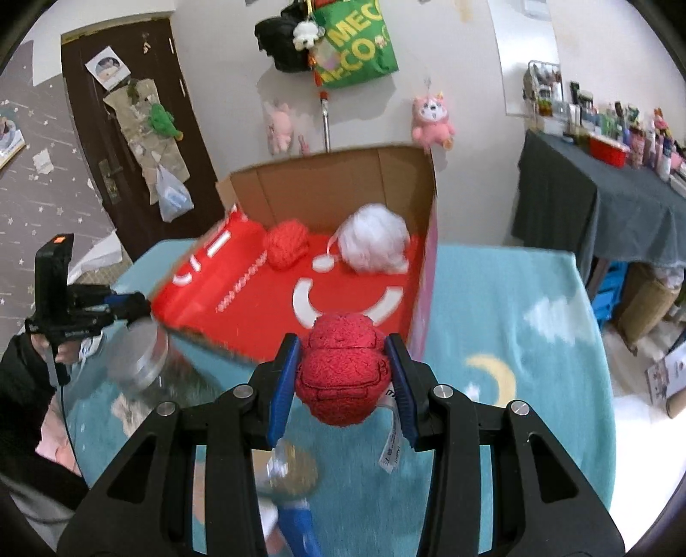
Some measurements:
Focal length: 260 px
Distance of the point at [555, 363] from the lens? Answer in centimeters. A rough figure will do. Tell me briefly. The point at [555, 363] has a depth from the camera of 18cm.
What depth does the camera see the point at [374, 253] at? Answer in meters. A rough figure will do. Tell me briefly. The range from the camera to the point at [374, 253] is 0.31m.
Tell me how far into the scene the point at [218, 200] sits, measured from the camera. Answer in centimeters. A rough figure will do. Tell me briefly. The distance from the camera to the point at [218, 200] is 165cm.
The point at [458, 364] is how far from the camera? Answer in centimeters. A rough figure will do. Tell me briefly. The camera sees the point at [458, 364] at a depth of 21cm.
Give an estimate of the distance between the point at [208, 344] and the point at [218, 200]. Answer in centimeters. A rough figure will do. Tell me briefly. The distance from the point at [208, 344] to the point at [218, 200] is 168cm.
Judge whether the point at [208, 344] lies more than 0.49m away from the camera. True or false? false
